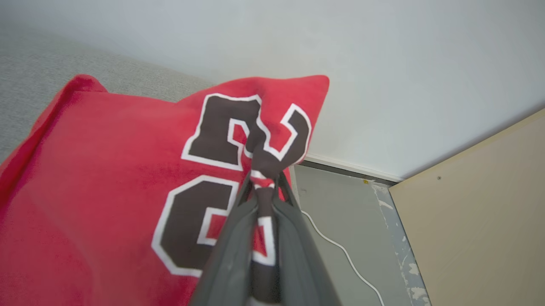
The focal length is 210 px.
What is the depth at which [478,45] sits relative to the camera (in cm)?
38.6

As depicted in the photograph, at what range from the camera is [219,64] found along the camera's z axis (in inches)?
16.29

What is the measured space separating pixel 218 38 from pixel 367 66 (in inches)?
11.72

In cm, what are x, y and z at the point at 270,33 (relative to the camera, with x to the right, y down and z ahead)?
(-0.2, -24.6, 37.5)

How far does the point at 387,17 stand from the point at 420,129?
329 millimetres

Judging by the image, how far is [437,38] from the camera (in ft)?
1.238

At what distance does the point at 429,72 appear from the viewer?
42.7 cm

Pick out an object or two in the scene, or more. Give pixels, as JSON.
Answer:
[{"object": "red garment", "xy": [98, 170]}]

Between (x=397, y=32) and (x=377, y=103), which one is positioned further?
(x=377, y=103)

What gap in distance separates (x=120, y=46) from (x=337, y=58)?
41.3cm

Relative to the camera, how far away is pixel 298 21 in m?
0.358

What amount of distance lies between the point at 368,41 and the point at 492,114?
0.433 meters

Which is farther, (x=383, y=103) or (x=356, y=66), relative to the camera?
(x=383, y=103)

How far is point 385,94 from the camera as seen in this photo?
1.551ft

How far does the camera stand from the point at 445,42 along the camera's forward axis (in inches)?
15.06

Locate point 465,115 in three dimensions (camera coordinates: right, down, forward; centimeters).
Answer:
(49.6, -13.7, 51.5)

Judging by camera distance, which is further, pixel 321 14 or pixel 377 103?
pixel 377 103

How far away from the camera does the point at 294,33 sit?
37.5 cm
